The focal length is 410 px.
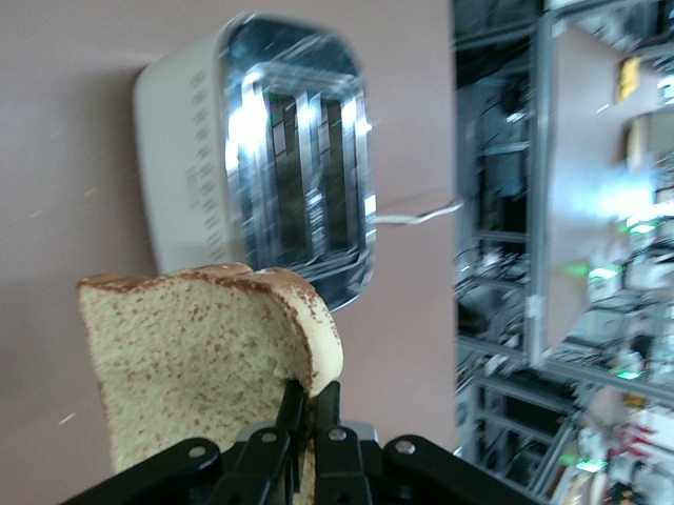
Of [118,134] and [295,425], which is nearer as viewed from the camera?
[295,425]

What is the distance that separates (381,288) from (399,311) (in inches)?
2.95

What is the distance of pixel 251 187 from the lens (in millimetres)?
298

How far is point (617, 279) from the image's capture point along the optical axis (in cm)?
176.3

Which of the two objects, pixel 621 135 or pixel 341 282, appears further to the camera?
pixel 621 135

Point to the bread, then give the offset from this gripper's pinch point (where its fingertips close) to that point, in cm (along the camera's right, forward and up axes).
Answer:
[201, 368], offset (-4.8, 0.8, 1.1)

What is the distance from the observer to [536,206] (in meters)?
1.33

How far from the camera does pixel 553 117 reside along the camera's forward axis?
4.150 feet

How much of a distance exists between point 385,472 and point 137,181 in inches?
15.17

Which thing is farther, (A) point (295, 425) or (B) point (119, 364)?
(B) point (119, 364)

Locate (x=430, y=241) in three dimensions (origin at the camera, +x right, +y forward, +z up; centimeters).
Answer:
(17.9, 80.5, 2.5)

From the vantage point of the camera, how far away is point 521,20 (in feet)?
4.11

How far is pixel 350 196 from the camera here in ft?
1.25

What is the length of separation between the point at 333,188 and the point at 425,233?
1.520ft

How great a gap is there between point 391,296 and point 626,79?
1855 millimetres

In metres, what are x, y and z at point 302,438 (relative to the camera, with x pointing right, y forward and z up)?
(-0.012, 0.134, -0.061)

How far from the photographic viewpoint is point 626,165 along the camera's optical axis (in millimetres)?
2102

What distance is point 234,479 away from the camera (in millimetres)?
91
